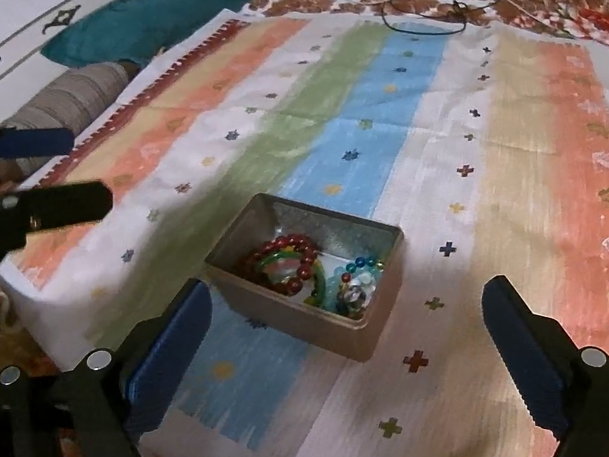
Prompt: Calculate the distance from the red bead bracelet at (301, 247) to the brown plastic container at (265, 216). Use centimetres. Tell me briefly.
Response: About 4.6 centimetres apart.

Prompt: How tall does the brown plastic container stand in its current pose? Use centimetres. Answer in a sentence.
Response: Its top is 6.1 centimetres up.

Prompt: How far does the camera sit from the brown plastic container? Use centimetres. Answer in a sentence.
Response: That's 34.6 centimetres.

